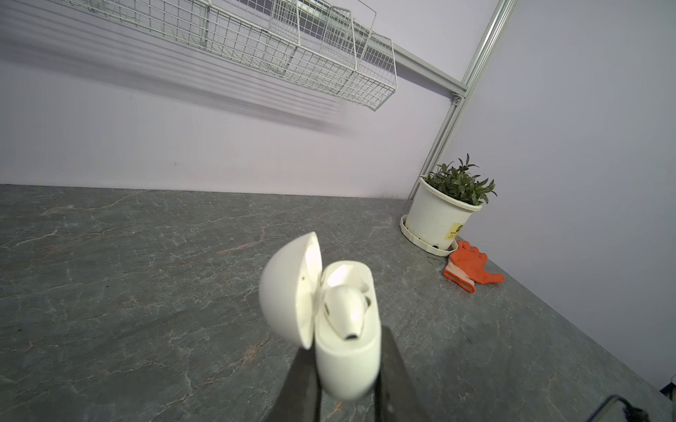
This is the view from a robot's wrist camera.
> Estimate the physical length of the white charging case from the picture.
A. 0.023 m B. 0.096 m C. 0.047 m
C. 0.047 m
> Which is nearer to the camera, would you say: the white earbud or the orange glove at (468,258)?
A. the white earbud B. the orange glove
A. the white earbud
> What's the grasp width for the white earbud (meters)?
0.013 m
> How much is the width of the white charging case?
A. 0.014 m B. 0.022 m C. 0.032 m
C. 0.032 m
